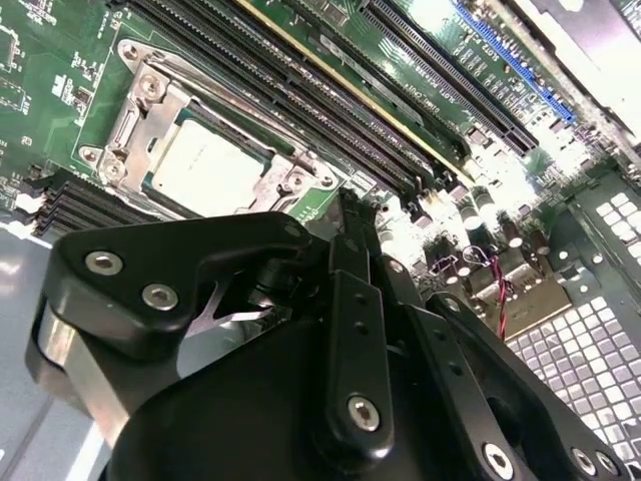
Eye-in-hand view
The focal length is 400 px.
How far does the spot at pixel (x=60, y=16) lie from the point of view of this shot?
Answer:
14.2 centimeters
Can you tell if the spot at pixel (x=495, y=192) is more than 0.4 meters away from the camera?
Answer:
no
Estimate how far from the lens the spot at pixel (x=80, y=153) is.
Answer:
17.9 centimeters
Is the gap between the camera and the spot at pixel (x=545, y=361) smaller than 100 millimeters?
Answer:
no
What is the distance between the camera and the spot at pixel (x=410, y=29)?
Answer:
13.1 centimeters
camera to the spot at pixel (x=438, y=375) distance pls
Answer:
7.8 centimeters
